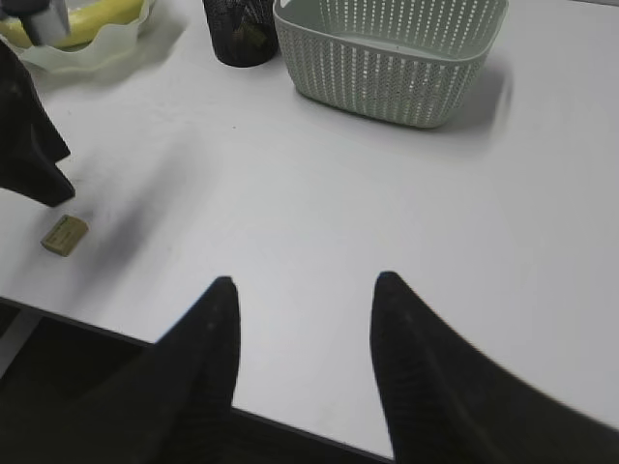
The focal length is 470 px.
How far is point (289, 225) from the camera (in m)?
0.399
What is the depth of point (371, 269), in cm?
37.2
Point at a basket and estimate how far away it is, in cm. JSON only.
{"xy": [400, 62], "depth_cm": 39.5}
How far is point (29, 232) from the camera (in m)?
0.404
